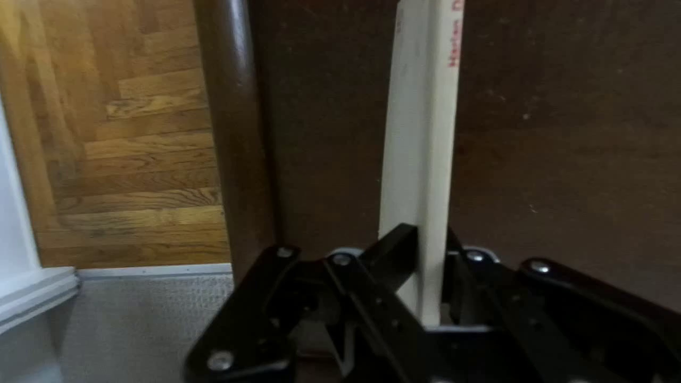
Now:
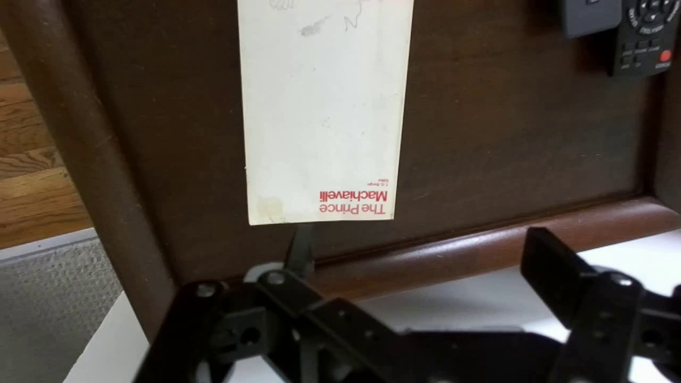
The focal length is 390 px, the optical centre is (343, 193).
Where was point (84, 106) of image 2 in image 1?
[251, 157]
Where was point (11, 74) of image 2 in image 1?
[204, 126]
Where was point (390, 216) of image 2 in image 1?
moved
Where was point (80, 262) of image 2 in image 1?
[214, 292]
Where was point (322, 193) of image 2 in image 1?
moved
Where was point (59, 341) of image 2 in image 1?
[180, 360]
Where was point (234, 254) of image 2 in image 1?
hidden
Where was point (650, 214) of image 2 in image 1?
out of view
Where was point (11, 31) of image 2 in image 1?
[213, 90]
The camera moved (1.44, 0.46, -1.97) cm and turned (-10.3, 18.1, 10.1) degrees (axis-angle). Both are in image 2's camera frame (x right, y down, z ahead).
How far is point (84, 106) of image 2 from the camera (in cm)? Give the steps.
In image 1: (251, 157)
Lens distortion: small
Corrected for the turn = (251, 157) rotated by (10.3, -18.1, -10.1) degrees = (87, 106)
Shift in x = 87 − 84 = 3 px, too small to triangulate
Depth by eye ≈ 27.0 cm
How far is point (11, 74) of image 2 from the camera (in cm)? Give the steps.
In image 1: (204, 126)
Lens distortion: small
Corrected for the turn = (204, 126) rotated by (10.3, -18.1, -10.1) degrees = (9, 74)
Shift in x = 9 − 11 = -2 px, too small to triangulate
Depth by eye ≈ 87.7 cm
